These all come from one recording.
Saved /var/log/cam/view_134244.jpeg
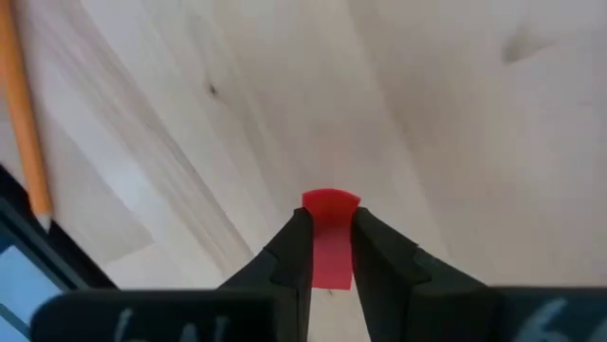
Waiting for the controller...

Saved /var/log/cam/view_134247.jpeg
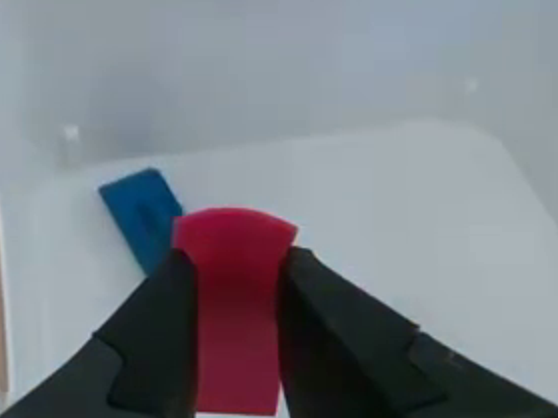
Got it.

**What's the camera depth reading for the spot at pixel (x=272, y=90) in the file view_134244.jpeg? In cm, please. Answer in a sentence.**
Measured from the camera, the spot at pixel (x=272, y=90) in the file view_134244.jpeg is 13.3 centimeters away.

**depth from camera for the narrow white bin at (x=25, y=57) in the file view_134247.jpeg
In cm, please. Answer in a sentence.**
The z-distance from the camera to the narrow white bin at (x=25, y=57) in the file view_134247.jpeg is 16.7 centimeters.

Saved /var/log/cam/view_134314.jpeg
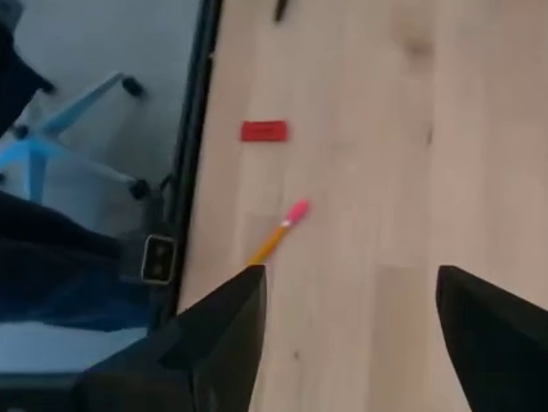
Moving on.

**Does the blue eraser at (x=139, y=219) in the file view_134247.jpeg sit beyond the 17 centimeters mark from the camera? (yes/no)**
Yes.

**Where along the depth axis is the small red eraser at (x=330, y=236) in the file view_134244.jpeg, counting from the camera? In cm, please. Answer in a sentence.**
The photo places the small red eraser at (x=330, y=236) in the file view_134244.jpeg at a depth of 10.4 centimeters.

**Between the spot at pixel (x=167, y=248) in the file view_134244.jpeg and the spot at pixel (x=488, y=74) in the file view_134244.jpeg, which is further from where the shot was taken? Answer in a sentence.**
In terms of distance to the camera, between the spot at pixel (x=488, y=74) in the file view_134244.jpeg and the spot at pixel (x=167, y=248) in the file view_134244.jpeg the larger belongs to the spot at pixel (x=167, y=248) in the file view_134244.jpeg.

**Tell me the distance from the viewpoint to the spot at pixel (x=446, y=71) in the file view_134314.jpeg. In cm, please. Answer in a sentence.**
The estimated depth of the spot at pixel (x=446, y=71) in the file view_134314.jpeg from the camera is 39.1 centimeters.

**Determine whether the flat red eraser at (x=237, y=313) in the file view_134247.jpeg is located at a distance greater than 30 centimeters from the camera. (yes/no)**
No.

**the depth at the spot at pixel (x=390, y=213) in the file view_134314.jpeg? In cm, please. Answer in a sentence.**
In camera coordinates, the spot at pixel (x=390, y=213) in the file view_134314.jpeg has a depth of 38.0 centimeters.

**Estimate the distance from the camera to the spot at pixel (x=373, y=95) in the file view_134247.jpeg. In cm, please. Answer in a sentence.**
The spot at pixel (x=373, y=95) in the file view_134247.jpeg is at a depth of 24.0 centimeters.

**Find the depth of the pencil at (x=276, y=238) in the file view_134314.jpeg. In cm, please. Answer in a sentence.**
From where the picture was taken, the pencil at (x=276, y=238) in the file view_134314.jpeg is about 40.4 centimeters away.

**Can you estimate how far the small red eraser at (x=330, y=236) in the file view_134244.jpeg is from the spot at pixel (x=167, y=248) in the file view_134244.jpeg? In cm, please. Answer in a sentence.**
The spot at pixel (x=167, y=248) in the file view_134244.jpeg and the small red eraser at (x=330, y=236) in the file view_134244.jpeg sit about 11.3 centimeters from each other.

